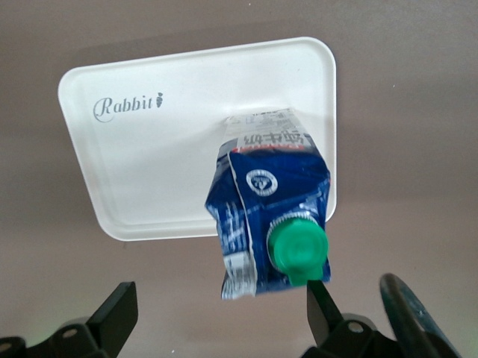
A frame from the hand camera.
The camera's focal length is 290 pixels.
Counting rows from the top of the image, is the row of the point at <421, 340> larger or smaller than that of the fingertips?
Larger.

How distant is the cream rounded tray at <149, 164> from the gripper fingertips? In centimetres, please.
22.4cm.

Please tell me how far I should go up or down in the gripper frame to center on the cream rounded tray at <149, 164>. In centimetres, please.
Up: 5.7cm.

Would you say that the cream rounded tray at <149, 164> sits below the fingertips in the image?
No.

